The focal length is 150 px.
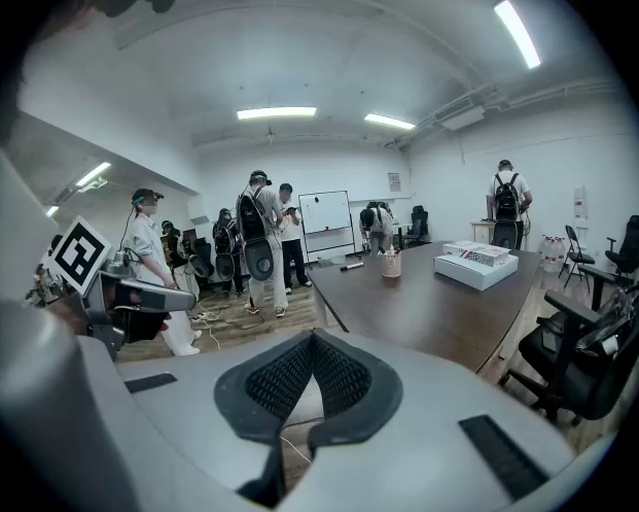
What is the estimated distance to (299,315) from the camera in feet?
5.881

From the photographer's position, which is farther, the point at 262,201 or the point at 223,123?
the point at 223,123

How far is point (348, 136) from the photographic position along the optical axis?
10.948 feet

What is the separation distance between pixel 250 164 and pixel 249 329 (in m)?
3.414

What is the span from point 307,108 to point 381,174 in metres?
2.821

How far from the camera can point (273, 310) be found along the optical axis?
1.959 metres

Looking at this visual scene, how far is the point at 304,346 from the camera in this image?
9.5 cm

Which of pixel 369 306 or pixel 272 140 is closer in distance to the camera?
pixel 369 306

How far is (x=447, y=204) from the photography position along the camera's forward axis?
3.266m

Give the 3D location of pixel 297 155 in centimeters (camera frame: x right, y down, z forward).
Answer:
(-51.2, -243.7, 333.5)

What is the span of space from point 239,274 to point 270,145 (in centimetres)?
302.7

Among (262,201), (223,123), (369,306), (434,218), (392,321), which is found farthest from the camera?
(434,218)

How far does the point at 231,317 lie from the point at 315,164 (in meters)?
3.655

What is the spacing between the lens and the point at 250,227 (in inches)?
59.91

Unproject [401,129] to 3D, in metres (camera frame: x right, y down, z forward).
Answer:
(2.175, -3.288, 3.109)

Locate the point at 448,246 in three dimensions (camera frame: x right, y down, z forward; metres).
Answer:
(0.587, -0.039, 0.596)

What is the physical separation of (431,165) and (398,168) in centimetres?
98.4

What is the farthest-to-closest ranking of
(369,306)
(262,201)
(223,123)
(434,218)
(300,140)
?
1. (434,218)
2. (300,140)
3. (223,123)
4. (262,201)
5. (369,306)

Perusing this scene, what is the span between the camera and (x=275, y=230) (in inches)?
66.69

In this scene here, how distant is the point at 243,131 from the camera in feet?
8.256

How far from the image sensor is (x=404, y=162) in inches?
161.75

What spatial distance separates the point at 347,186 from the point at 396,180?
1697 millimetres

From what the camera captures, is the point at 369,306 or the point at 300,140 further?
the point at 300,140
